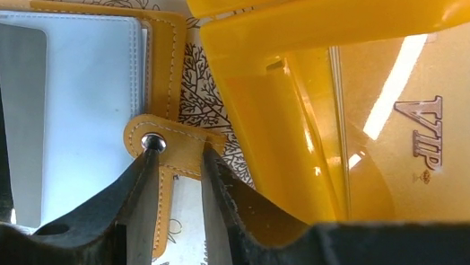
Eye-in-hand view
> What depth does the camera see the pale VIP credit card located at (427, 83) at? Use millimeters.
132 mm
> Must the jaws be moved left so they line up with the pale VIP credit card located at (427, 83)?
no
